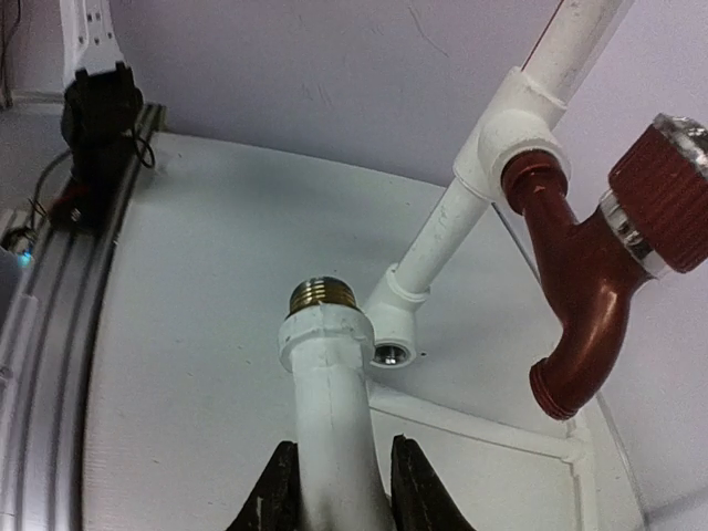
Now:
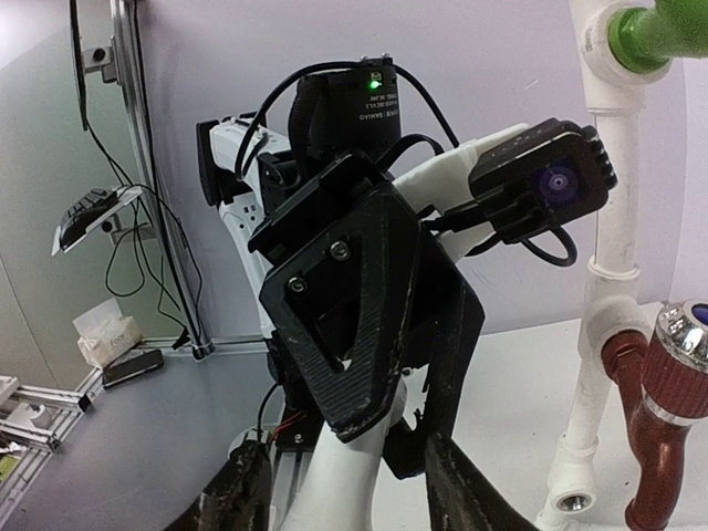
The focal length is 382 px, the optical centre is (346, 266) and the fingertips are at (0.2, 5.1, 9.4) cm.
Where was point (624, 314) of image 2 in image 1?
[542, 136]
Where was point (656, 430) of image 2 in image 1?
[604, 267]
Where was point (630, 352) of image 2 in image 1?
[544, 177]
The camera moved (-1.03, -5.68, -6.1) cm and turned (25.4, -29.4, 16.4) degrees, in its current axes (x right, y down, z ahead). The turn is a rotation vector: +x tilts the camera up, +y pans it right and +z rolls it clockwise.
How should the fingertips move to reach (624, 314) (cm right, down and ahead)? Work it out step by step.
In image 1: (542, 136)
Lens distortion: too large to triangulate
Depth by eye ≈ 16.3 cm
Right of the camera ≈ 14.6 cm
Down from the camera ≈ 2.6 cm
From the fingertips = (right, down, depth) - fingertips = (14.6, 2.6, 16.3) - (0.2, 5.1, 9.4) = (14.4, -2.5, 6.9) cm
Between the fingers? no
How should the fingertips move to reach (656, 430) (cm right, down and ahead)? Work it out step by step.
In image 1: (604, 267)
Lens distortion: too large to triangulate
Depth by eye ≈ 9.8 cm
Right of the camera ≈ 11.3 cm
Down from the camera ≈ 6.0 cm
From the fingertips = (right, down, depth) - fingertips = (11.3, 6.0, 9.8) - (0.2, 5.1, 9.4) = (11.1, 0.9, 0.4) cm
Between the fingers? no
